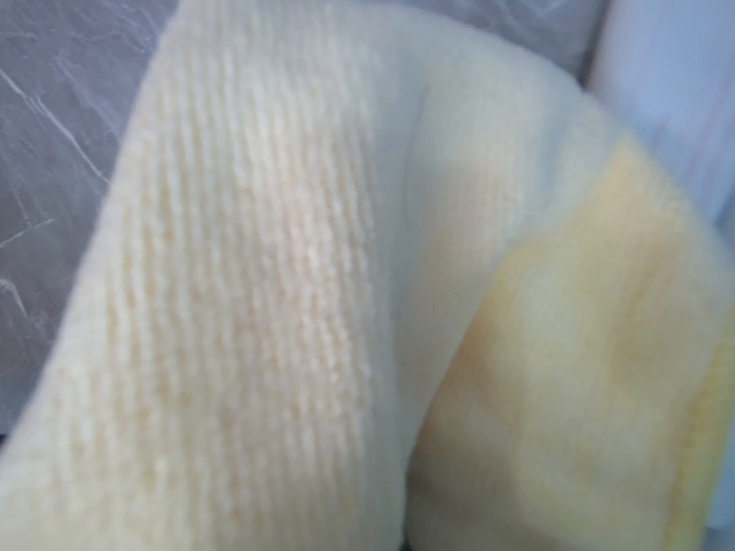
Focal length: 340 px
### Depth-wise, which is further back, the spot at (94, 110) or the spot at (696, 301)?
spot at (94, 110)

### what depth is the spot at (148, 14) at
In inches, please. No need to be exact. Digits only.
6

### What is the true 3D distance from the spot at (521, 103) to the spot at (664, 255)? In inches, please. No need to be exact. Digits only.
2

